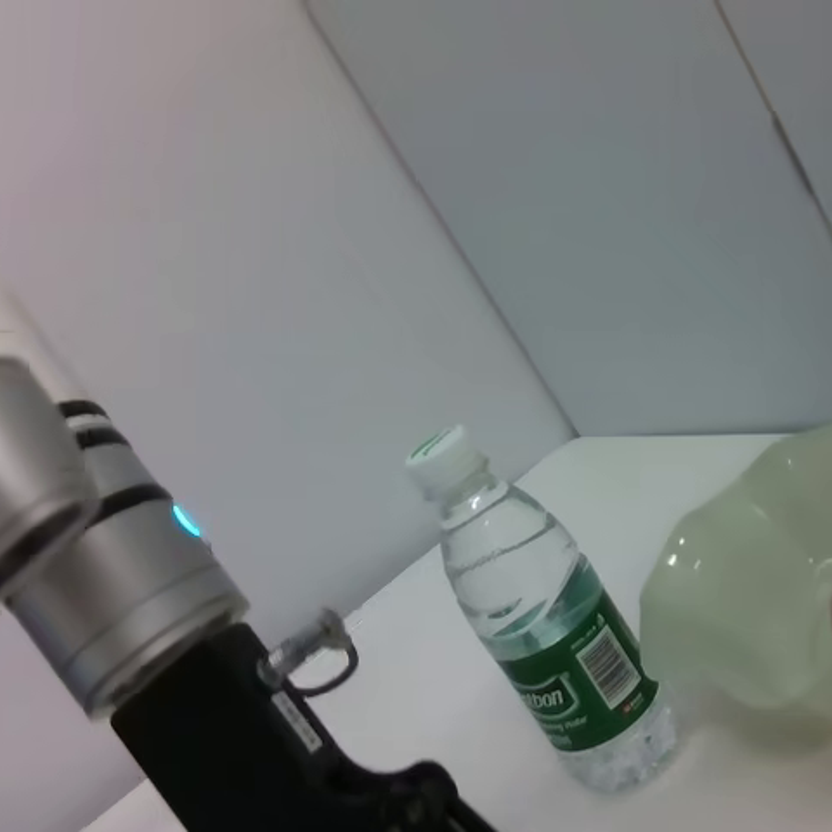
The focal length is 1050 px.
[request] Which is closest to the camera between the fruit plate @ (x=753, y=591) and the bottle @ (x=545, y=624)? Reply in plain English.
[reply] That's the bottle.
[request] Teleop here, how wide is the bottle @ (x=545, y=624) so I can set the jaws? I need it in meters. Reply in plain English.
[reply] It measures about 0.059 m.
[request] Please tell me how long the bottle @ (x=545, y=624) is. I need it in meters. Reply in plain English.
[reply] Roughly 0.183 m.
